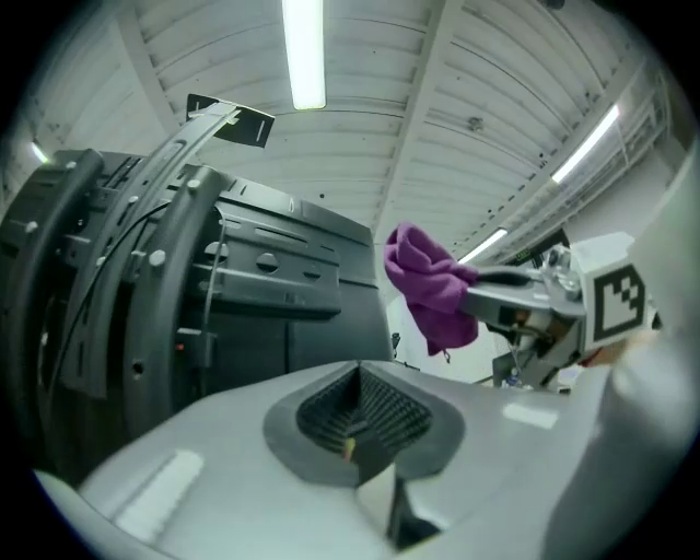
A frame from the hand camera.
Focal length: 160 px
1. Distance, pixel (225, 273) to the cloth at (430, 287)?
8.9 inches
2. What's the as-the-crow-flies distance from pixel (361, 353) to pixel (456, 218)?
109.2 inches
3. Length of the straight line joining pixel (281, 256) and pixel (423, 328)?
8.3 inches
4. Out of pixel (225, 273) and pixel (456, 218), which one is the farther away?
Pixel (456, 218)
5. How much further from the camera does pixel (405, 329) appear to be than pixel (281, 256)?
159.4 inches
